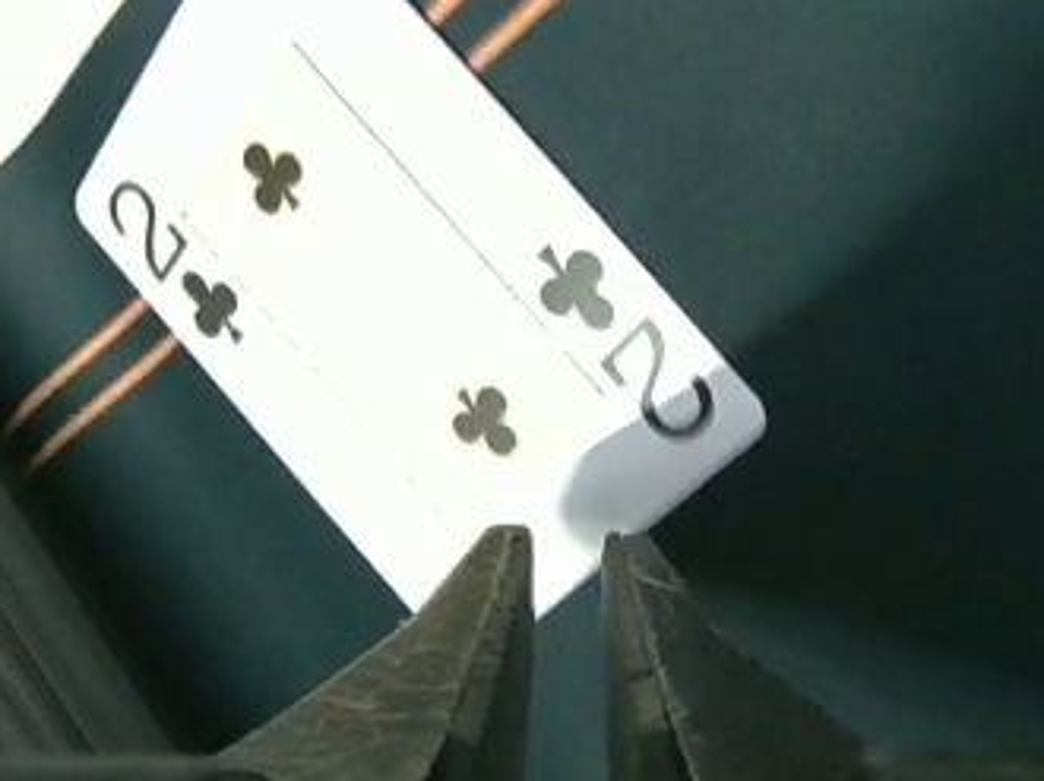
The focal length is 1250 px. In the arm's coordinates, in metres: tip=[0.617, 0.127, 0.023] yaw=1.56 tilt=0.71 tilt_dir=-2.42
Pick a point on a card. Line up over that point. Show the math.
Card: at (333, 213)
Spot straight below the gripper: (595, 530)
Offset right in the picture ≈ -0.037 m
Offset up in the picture ≈ 0.036 m
Picture right, in the arm's axes = (cos(yaw), sin(yaw)) = (cos(1.56), sin(1.56)) = (0.011, 1.000)
Picture up, in the arm's axes = (-sin(yaw), cos(yaw)) = (-1.000, 0.011)
Move = offset right × picture right + offset up × picture up = -0.037 × (0.011, 1.000) + 0.036 × (-1.000, 0.011) = (-0.036, -0.037) m
Goal = tip + move = (0.617, 0.127) + (-0.036, -0.037) = (0.581, 0.090) m
Distance to move = √((-0.036)² + (-0.037)²) = 0.052 m
Lined up before the move (within 0.02 m)? 0.052 ≥ 0.02, so no
